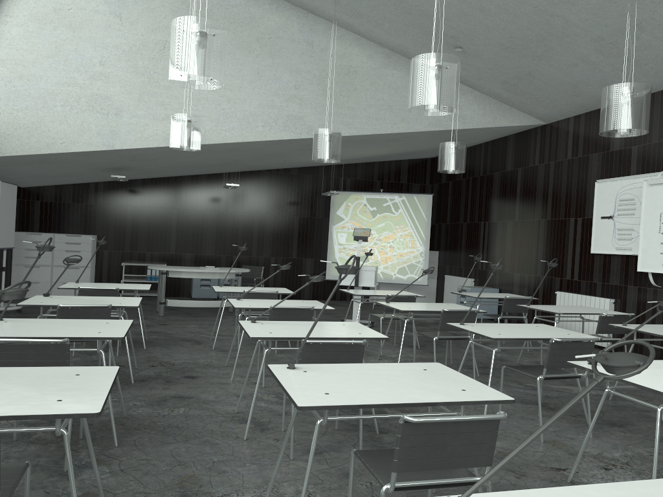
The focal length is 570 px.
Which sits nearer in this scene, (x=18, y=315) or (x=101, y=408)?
(x=101, y=408)

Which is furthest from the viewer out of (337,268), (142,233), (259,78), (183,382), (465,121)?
(142,233)

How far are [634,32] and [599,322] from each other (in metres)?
3.04

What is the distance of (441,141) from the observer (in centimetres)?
989

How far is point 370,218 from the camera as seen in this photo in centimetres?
1137

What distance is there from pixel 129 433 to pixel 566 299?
6.47 meters

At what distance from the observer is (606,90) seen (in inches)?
182

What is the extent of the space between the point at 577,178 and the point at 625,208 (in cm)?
108

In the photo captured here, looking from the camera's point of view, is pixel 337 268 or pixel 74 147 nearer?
pixel 337 268

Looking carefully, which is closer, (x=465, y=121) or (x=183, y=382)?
(x=183, y=382)

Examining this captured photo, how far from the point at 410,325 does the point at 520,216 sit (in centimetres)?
258

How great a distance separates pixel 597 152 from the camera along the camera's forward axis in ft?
25.7

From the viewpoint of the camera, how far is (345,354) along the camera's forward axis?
334 centimetres

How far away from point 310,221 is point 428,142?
329 cm

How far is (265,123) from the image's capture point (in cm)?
776

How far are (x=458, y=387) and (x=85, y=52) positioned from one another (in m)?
6.67

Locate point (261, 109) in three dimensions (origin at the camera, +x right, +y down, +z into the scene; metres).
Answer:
(-0.94, -1.88, 7.75)

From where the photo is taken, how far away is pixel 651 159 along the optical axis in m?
6.94

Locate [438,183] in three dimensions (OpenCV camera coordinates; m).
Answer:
(2.32, -1.41, 12.48)

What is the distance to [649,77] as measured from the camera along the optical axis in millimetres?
6684

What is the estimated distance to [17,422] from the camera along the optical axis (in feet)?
12.1

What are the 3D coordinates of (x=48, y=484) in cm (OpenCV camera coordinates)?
(-139, 116, 283)

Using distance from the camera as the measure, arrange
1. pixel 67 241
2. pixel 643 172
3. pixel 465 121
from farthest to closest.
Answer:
1. pixel 67 241
2. pixel 465 121
3. pixel 643 172
